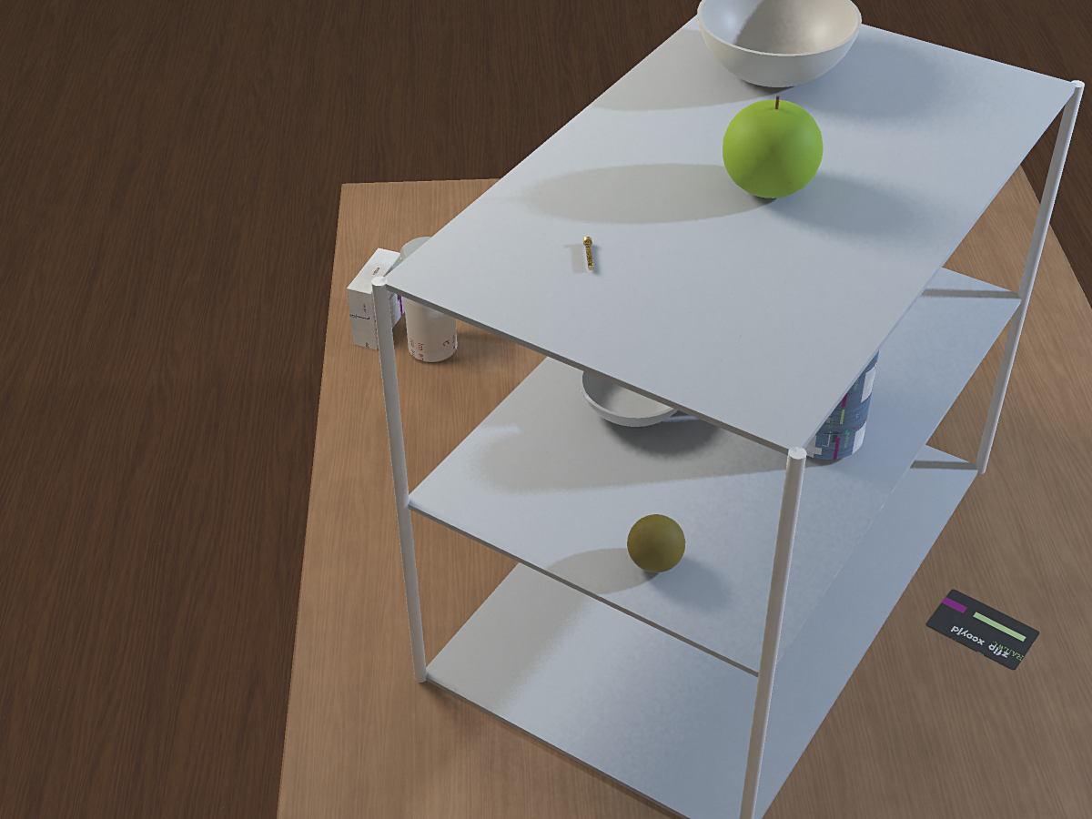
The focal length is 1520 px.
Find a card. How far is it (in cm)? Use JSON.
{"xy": [983, 629], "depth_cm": 136.2}
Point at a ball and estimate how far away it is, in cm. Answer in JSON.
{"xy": [656, 543], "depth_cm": 109.6}
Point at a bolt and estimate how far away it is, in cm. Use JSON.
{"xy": [589, 253], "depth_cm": 105.1}
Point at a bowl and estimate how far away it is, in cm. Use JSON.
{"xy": [778, 36], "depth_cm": 126.5}
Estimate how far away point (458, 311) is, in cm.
101.2
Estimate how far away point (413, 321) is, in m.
1.607
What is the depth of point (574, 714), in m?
1.292
